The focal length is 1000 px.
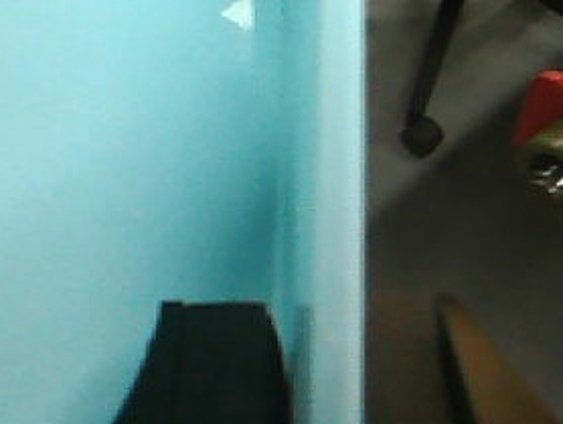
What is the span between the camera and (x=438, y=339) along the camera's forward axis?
105 mm

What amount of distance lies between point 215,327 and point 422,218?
145.3 cm

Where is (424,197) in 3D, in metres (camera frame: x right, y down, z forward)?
(0.222, -0.022, 1.558)

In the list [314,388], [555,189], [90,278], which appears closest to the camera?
[314,388]

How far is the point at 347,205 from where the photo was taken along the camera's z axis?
0.096 metres

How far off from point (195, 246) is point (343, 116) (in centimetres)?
11.6

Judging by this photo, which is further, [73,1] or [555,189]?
[555,189]

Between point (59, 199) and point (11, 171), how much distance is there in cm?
1.2

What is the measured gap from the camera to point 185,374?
0.095m

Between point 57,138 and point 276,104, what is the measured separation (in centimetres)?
4.9

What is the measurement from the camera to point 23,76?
0.220m

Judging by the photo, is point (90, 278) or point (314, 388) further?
point (90, 278)

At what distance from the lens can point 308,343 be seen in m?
0.089

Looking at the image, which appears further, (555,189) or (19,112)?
(555,189)

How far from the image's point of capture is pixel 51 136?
218 mm

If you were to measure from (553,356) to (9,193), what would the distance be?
1.296m

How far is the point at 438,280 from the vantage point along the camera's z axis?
58.76 inches

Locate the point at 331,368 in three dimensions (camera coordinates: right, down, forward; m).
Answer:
(0.004, 0.013, 0.085)

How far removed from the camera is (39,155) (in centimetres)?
21.7

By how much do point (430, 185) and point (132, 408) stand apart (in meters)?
1.497

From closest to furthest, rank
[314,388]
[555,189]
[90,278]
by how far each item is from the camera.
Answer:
[314,388], [90,278], [555,189]

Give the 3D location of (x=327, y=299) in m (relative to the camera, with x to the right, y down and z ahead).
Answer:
(0.004, 0.007, 0.085)

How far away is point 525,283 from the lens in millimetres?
1473
